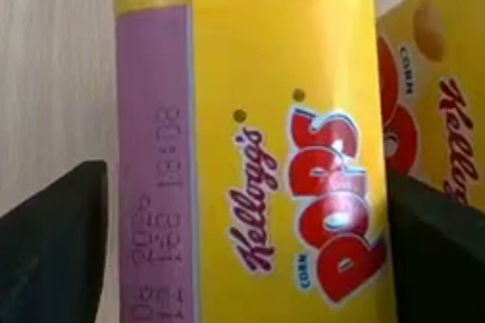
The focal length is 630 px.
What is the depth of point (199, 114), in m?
0.086
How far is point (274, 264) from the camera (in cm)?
8.3
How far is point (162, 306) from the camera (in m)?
0.085
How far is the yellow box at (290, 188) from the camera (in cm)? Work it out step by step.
True size ≈ 3.8 cm
Edges: (121, 192), (387, 187)
Size in pixels = sqrt((387 - 121)^2 + (192 - 187)^2) = 266 px
Depth = focal length * true size / size in pixels = 630 * 3.8 / 266 = 9.0 cm
